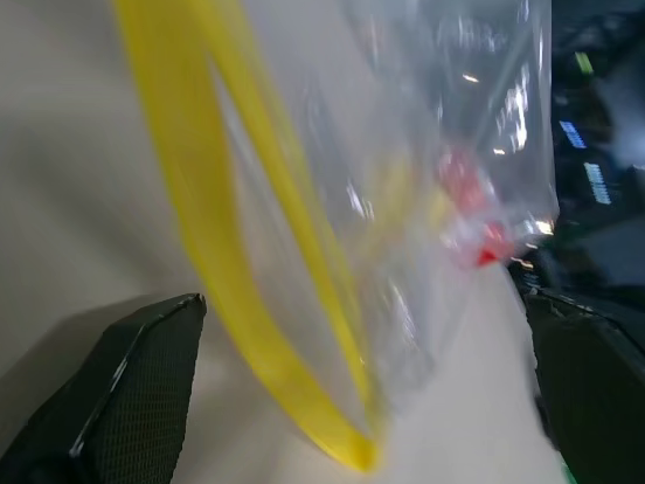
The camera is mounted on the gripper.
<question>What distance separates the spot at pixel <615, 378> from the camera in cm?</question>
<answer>6.8 cm.</answer>
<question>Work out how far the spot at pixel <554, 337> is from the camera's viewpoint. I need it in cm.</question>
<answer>That's 8.6 cm.</answer>
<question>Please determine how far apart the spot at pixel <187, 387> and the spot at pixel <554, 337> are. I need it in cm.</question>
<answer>Roughly 7.0 cm in a straight line.</answer>
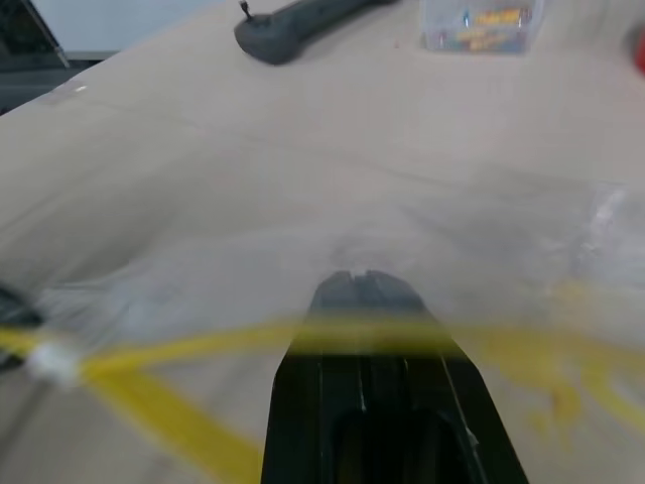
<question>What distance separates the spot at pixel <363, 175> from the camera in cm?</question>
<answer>24.7 cm.</answer>
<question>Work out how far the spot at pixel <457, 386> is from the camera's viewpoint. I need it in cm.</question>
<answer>That's 6.2 cm.</answer>
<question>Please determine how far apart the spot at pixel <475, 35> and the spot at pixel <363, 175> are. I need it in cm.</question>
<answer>Roughly 20.3 cm in a straight line.</answer>
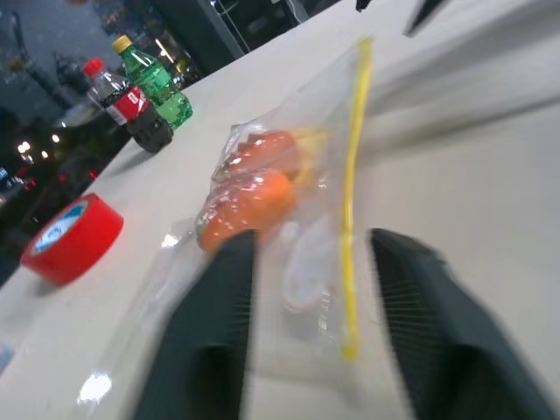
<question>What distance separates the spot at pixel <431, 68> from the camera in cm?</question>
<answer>26.6 cm.</answer>
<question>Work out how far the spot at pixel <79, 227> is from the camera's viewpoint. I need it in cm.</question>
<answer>That's 37.7 cm.</answer>
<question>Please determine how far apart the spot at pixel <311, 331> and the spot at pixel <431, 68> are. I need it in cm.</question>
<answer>Roughly 22.4 cm in a straight line.</answer>
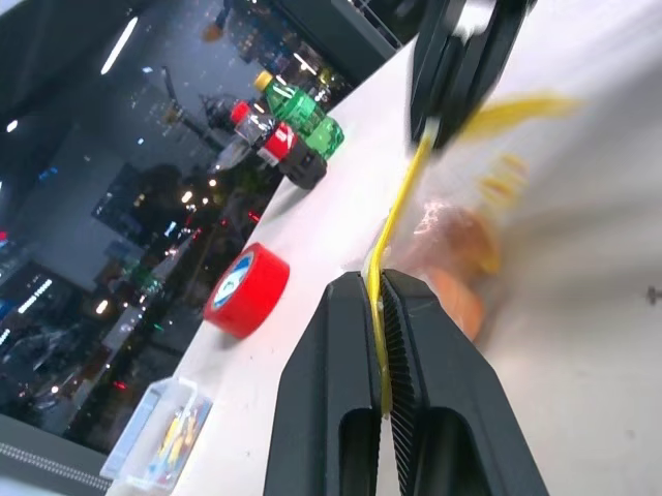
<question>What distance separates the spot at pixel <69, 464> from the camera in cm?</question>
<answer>62.4 cm.</answer>
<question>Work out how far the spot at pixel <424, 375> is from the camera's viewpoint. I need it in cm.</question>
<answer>That's 6.3 cm.</answer>
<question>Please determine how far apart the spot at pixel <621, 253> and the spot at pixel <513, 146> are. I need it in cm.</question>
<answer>Roughly 11.8 cm in a straight line.</answer>
